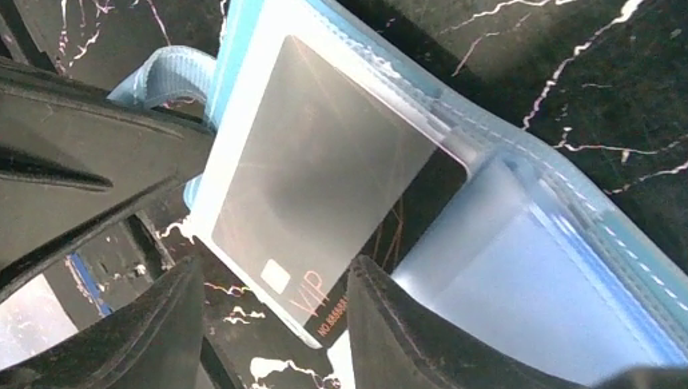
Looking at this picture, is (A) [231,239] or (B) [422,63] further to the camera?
(A) [231,239]

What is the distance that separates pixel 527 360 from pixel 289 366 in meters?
0.11

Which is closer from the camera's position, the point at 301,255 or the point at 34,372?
the point at 34,372

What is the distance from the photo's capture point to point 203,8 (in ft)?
0.56

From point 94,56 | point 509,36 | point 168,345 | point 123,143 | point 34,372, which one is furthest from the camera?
point 94,56

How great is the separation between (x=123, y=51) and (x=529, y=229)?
15.2 centimetres

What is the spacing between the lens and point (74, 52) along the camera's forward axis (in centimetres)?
22.1

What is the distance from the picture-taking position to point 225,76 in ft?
0.52

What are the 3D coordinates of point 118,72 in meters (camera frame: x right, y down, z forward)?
(-0.084, -0.045, 0.208)

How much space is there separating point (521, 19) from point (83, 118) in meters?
0.11

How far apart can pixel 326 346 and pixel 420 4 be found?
4.18 inches

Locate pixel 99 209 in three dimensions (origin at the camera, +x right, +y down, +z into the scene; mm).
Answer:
(-69, 4, 157)

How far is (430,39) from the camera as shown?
0.431 feet

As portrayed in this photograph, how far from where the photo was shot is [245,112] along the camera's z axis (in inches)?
6.00

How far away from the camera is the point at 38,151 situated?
14.3 cm

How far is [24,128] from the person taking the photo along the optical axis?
138mm

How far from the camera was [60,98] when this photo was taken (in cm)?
13.8

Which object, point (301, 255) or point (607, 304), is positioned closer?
point (607, 304)

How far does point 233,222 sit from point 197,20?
0.206ft

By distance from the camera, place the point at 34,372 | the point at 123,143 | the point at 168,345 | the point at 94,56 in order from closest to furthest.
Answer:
1. the point at 34,372
2. the point at 168,345
3. the point at 123,143
4. the point at 94,56

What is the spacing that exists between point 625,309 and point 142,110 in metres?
0.13

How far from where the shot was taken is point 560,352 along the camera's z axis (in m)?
0.13

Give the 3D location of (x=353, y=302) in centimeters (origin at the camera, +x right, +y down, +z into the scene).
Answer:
(0.2, 2.7, 14.4)
